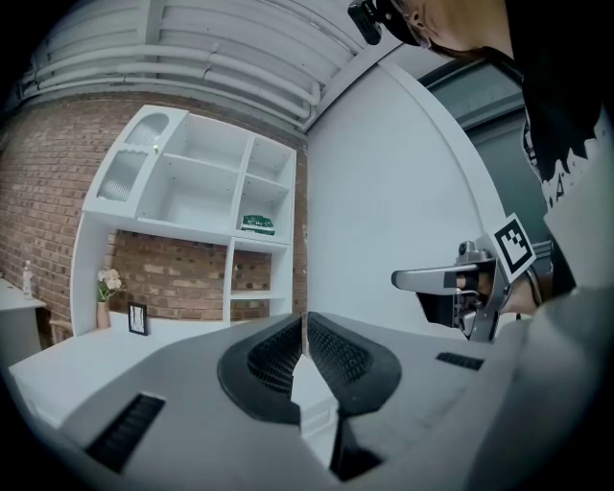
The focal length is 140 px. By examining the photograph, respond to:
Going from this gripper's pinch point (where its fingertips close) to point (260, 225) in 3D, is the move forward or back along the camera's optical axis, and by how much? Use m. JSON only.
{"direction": "forward", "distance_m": 0.547}

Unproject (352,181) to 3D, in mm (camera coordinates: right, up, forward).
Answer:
(297, 406, 880)

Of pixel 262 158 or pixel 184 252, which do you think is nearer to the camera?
pixel 184 252

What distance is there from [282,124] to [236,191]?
1.27m

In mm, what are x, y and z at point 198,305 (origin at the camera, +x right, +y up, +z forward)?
(-605, -344, 659)

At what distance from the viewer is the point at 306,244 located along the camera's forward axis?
1.18m

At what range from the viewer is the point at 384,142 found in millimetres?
702

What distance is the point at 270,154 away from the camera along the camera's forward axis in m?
0.87

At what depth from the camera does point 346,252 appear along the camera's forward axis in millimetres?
850

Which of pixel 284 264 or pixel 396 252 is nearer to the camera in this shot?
pixel 396 252

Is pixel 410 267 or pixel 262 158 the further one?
pixel 262 158

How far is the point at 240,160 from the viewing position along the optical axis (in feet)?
2.88

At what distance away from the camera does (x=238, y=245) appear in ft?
2.20

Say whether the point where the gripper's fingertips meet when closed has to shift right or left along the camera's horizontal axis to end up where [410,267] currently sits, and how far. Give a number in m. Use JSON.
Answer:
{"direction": "right", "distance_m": 0.438}

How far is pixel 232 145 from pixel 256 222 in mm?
601

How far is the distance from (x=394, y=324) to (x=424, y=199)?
22.66 inches

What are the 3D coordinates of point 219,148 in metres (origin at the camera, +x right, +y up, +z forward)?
(-0.581, 0.635, 0.769)

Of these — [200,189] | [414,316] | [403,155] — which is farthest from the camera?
[200,189]

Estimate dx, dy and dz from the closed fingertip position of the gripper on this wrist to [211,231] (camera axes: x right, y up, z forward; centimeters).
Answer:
(-39.2, 10.2, 41.1)

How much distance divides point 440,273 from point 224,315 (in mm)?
674

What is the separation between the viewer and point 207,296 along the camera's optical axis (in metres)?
0.70

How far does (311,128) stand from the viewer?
56.81 inches

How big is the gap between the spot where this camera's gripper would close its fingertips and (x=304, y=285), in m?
1.02

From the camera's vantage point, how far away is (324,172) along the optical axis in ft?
3.71

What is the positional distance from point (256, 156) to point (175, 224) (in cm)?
70.6

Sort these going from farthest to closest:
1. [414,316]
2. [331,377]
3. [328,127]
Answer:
1. [328,127]
2. [414,316]
3. [331,377]

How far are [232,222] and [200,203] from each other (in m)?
0.35
